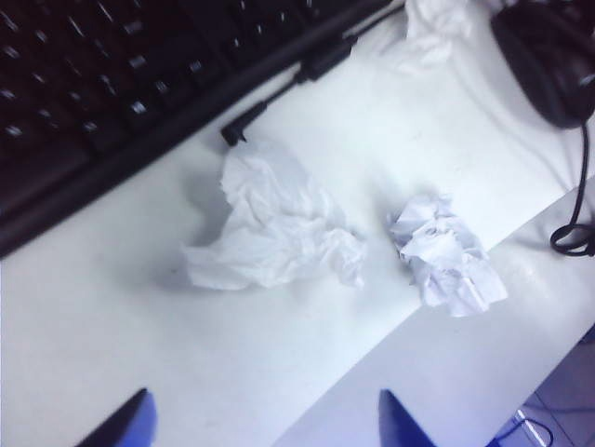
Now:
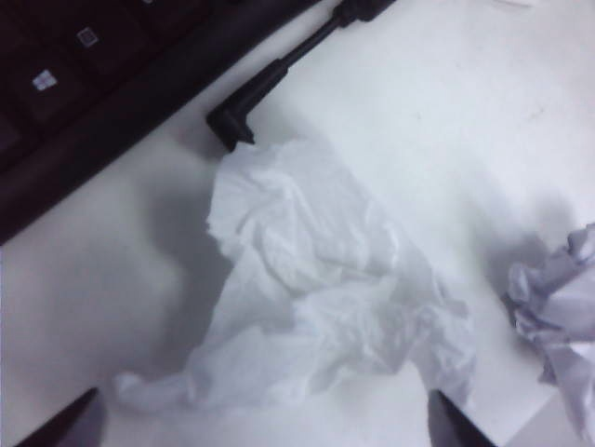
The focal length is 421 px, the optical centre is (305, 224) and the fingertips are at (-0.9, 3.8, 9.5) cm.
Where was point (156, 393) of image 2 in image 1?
[196, 253]
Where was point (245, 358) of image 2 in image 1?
[240, 241]
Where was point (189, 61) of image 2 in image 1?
[213, 101]
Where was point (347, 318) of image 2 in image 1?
[294, 233]
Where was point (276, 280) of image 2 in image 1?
[257, 221]
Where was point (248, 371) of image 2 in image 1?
[242, 249]
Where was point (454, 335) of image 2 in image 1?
[351, 244]
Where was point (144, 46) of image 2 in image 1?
[190, 92]
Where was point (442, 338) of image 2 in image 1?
[345, 245]
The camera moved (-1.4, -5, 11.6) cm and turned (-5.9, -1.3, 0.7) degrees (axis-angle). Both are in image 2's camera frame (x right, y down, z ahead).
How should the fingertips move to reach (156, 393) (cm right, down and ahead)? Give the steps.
In image 1: (196, 253)
Lens distortion: small
Without the rotation = (196, 253) rotated by (5.9, 1.3, -0.7) degrees = (206, 211)
Disparity in y = 211 - 393 = -182 px
Pixels from centre = 211 - 224 = -13 px
Depth = (focal length · move down - pixels from centre · move ahead) / disparity = (421 · (-5) - (-13) · 11.6) / (-182) = (-2105 - (-150.8)) / (-182) = -1954.2 / (-182) = 10.7 cm
Right of the camera = (x - centre x) · depth / focal length = (156 - 305) · 10.7 / 421 = -3.8 cm
Down from the camera = (y - centre y) · depth / focal length = (393 - 224) · 10.7 / 421 = 4.3 cm
From the fingertips = (right, down, depth) - fingertips = (-3.8, 4.3, 10.7) - (-0.9, 3.8, 9.5) = (-2.9, 0.5, 1.2) cm
Between the fingers? maybe
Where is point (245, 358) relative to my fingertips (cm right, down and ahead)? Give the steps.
In image 1: (240, 241)
Lens distortion: small
Without the rotation = (240, 241) rotated by (5.9, 1.3, -0.7) degrees = (250, 198)
Disparity in y = 198 - 358 = -160 px
Pixels from centre = 198 - 224 = -26 px
Depth = (focal length · move down - pixels from centre · move ahead) / disparity = (421 · (-5) - (-26) · 11.6) / (-160) = (-2105 - (-301.6)) / (-160) = -1803.4 / (-160) = 11.3 cm
Right of the camera = (x - centre x) · depth / focal length = (245 - 305) · 11.3 / 421 = -1.6 cm
Down from the camera = (y - centre y) · depth / focal length = (358 - 224) · 11.3 / 421 = 3.6 cm
From the fingertips = (right, down, depth) - fingertips = (-1.6, 3.6, 11.3) - (-0.9, 3.8, 9.5) = (-0.7, -0.2, 1.8) cm
Between the fingers? no
